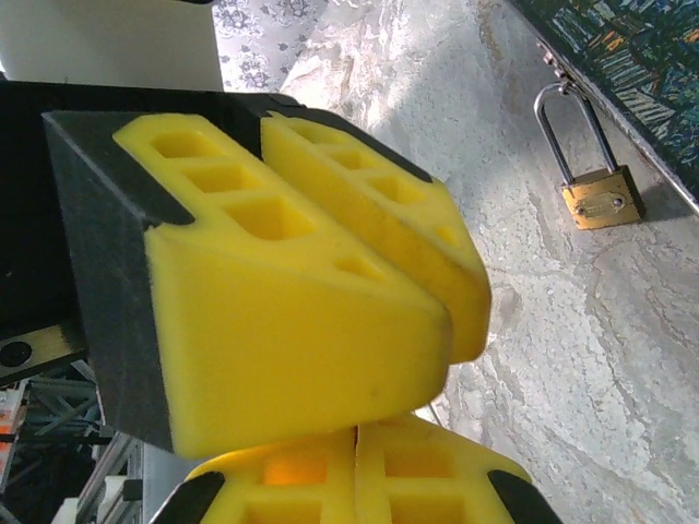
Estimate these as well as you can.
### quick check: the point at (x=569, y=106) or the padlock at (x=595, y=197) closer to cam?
The padlock at (x=595, y=197).

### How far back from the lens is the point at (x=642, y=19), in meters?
0.138 m.

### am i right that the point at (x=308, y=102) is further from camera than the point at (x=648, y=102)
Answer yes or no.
Yes.

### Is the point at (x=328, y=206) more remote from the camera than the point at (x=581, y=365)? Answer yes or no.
No.

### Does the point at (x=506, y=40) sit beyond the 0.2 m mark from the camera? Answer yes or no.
Yes.

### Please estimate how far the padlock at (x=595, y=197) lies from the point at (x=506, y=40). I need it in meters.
0.160 m.

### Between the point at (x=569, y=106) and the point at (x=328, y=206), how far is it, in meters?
0.225 m.

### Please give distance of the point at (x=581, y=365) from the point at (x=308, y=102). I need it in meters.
0.446 m.

